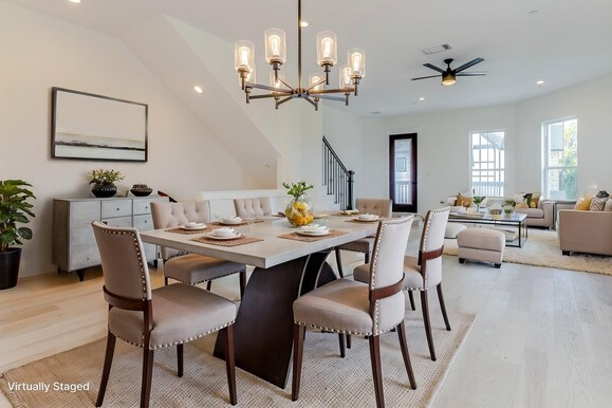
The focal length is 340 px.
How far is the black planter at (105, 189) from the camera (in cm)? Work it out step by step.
Endpoints: (91, 190), (117, 190)
Real size ≈ 30.9 cm
Apparent size = 117 - 91 = 26 px
Depth = focal length × real size / apparent size = 340 × 30.9 / 26 = 404.1 cm
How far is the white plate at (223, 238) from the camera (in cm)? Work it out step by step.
Endpoints: (205, 237), (242, 236)
Real size ≈ 21.6 cm
Apparent size = √((242 - 205)² + (237 - 236)²) = 37 px
Depth = focal length × real size / apparent size = 340 × 21.6 / 37 = 198.5 cm
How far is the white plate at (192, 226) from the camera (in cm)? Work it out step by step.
Endpoints: (180, 227), (207, 227)
Real size ≈ 19.1 cm
Apparent size = 207 - 180 = 27 px
Depth = focal length × real size / apparent size = 340 × 19.1 / 27 = 240.5 cm
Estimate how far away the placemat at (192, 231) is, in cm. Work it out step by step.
Endpoints: (164, 230), (213, 228)
Real size ≈ 33.6 cm
Apparent size = √((213 - 164)² + (230 - 228)²) = 49 px
Depth = focal length × real size / apparent size = 340 × 33.6 / 49 = 233.1 cm
